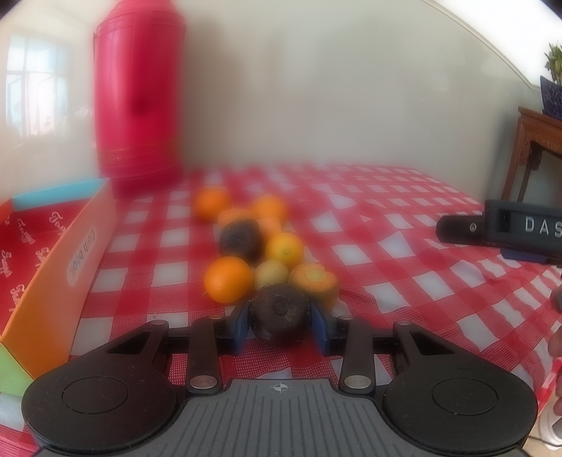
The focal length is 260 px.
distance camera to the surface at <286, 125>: 51.3 cm.
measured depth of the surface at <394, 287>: 20.3 cm.
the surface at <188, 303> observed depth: 17.5 cm.
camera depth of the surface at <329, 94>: 50.3 cm.
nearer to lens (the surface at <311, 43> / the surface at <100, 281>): The surface at <100, 281>.
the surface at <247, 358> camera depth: 13.9 cm.
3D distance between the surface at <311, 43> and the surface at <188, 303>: 54.8 cm.
